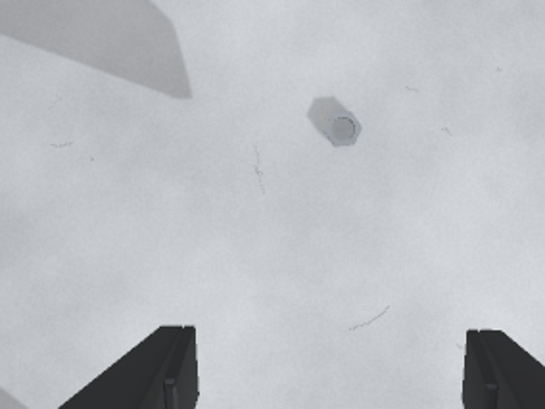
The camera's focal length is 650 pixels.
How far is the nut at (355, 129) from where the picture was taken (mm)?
182
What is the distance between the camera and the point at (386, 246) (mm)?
189
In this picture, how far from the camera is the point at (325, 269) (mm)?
191
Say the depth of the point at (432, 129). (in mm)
185
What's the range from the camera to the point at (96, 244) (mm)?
195
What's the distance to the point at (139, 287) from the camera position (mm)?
195
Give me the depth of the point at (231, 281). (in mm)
193
